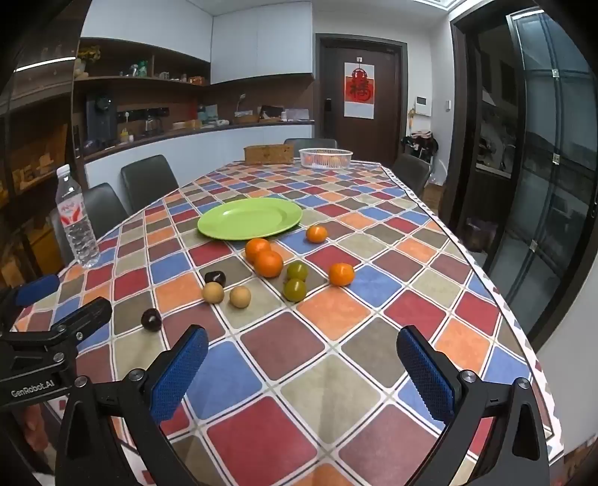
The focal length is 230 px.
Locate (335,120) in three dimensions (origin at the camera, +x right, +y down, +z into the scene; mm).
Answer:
(366, -1505, 2208)

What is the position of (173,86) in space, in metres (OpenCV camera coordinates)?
(-1.173, -1.554, 1.413)

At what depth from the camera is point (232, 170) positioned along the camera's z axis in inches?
40.25

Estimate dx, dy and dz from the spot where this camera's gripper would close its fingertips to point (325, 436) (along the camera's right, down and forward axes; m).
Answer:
(0.017, 0.106, 0.013)

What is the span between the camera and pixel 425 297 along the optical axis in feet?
0.921

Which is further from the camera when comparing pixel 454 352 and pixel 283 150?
pixel 283 150

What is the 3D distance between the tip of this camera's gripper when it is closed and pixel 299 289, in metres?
0.141

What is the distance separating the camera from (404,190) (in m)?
0.719

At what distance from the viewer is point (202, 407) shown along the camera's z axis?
0.157 m

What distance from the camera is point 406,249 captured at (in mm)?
390

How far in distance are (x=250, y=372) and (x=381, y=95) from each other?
2.754 meters

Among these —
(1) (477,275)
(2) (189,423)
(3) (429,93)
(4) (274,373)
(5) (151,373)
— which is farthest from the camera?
(3) (429,93)

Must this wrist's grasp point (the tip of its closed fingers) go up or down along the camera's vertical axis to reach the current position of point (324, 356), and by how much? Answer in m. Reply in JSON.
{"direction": "down", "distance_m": 0.061}

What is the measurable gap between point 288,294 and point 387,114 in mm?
2622

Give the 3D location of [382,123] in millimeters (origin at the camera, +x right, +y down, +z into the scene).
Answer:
(895, -1489, 2150)

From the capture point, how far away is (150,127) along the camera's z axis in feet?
4.351

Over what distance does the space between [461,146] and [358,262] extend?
192.3 centimetres

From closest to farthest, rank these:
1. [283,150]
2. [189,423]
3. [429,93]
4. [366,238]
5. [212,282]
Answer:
[189,423], [212,282], [366,238], [283,150], [429,93]

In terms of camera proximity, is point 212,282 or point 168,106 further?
point 168,106

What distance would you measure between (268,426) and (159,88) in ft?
7.712

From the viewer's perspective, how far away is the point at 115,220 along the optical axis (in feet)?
2.497

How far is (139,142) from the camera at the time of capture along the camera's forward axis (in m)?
0.983

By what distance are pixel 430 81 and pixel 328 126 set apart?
1315 millimetres

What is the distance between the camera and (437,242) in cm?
41.3

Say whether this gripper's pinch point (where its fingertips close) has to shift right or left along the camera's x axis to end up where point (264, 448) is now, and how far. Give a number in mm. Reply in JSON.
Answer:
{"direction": "left", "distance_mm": 30}

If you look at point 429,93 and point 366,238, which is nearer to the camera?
point 366,238

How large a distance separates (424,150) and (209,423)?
7.819 ft
